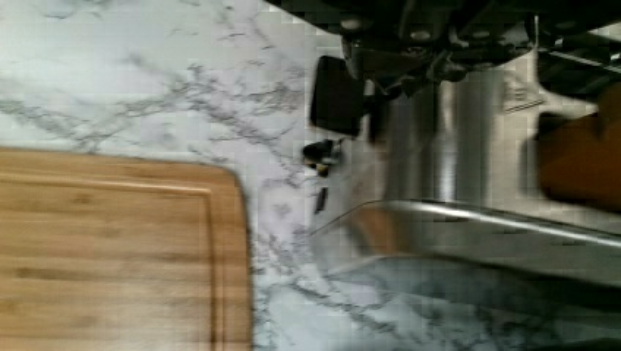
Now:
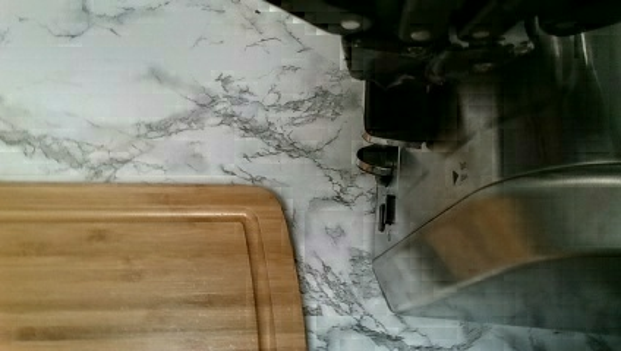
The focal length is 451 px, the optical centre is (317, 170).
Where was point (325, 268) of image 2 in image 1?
[272, 237]
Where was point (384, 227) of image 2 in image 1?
[317, 212]
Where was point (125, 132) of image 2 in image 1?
[107, 110]
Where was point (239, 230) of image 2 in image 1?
[202, 203]
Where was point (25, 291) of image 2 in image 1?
[21, 241]
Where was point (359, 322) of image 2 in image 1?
[295, 282]
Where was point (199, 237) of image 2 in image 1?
[168, 206]
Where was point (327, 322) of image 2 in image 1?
[269, 280]
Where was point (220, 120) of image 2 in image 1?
[190, 105]
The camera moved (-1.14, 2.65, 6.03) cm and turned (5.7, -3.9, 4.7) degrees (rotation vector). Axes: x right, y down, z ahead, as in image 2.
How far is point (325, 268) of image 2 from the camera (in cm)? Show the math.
Same point in image 1: (272, 237)
Lens distortion: small
Corrected for the turn = (272, 237) rotated by (-5.7, 3.9, -4.7) degrees = (310, 286)
Parallax in y = 286 - 268 = 18 px
Pixels from centre = 286 - 170 = 116 px
Depth = (focal length * move down - pixels from centre * move ahead) / parallax = (451 * 2.65 - 116 * 6.03) / 18 = (1195.15 - 699.48) / 18 = 495.67 / 18 = 27.5 cm
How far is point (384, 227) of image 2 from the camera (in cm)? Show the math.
Same point in image 1: (317, 212)
Lens distortion: small
Corrected for the turn = (317, 212) rotated by (-5.7, 3.9, -4.7) degrees = (353, 257)
Parallax in x = 353 - 384 = -31 px
Pixels from centre = 353 - 317 = 36 px
Depth = (focal length * move right - pixels from centre * move ahead) / parallax = (451 * (-1.14) - 36 * 6.03) / (-31) = (-514.14 - 217.08) / (-31) = -731.22 / (-31) = 23.6 cm
